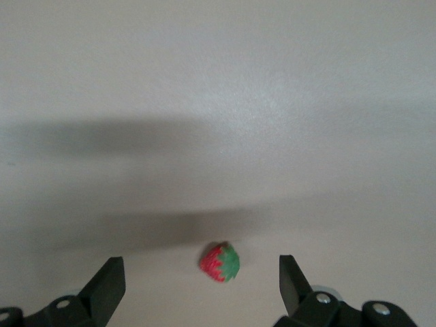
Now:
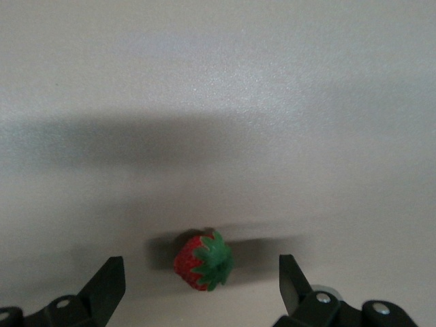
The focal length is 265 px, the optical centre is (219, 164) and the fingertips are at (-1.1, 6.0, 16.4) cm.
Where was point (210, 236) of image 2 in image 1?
[226, 247]
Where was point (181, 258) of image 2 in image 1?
[206, 261]
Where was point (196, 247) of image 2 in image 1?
[218, 254]
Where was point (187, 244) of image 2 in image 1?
[210, 253]
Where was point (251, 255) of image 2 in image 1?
[255, 254]
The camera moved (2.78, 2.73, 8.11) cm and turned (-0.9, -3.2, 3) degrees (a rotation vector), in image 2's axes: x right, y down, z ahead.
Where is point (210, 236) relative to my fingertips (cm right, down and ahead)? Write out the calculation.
Same point in image 1: (226, 247)
Lens distortion: small
Without the rotation = (226, 247) rotated by (0.9, 3.2, -3) degrees = (245, 242)
Parallax in x = 245 - 210 = 35 px
Pixels from centre = 245 - 219 = 26 px
Depth = (focal length * move right - pixels from centre * move ahead) / parallax = (265 * 2.78 - 26 * 8.11) / 35 = (736.7 - 210.86) / 35 = 525.84 / 35 = 15.0 cm
Right of the camera = (x - centre x) * depth / focal length = (210 - 219) * 15.0 / 265 = -0.5 cm
Down from the camera = (y - centre y) * depth / focal length = (236 - 164) * 15.0 / 265 = 4.1 cm
Offset = (right, down, depth) - fingertips = (-0.5, 4.1, 15.0) - (-1.1, 6.0, 16.4) = (0.6, -1.9, -1.4) cm
Would closing now pinch that exact spot? no
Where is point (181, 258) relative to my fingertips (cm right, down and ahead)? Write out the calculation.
Same point in image 1: (206, 261)
Lens distortion: small
Without the rotation = (206, 261) rotated by (0.9, 3.2, -3) degrees = (226, 256)
Parallax in x = 226 - 181 = 45 px
Pixels from centre = 226 - 219 = 7 px
Depth = (focal length * move right - pixels from centre * move ahead) / parallax = (265 * 2.78 - 7 * 8.11) / 45 = (736.7 - 56.77) / 45 = 679.93 / 45 = 15.1 cm
Right of the camera = (x - centre x) * depth / focal length = (181 - 219) * 15.1 / 265 = -2.2 cm
Down from the camera = (y - centre y) * depth / focal length = (258 - 164) * 15.1 / 265 = 5.4 cm
Offset = (right, down, depth) - fingertips = (-2.2, 5.4, 15.1) - (-1.1, 6.0, 16.4) = (-1.1, -0.6, -1.3) cm
Would closing now pinch that exact spot? yes
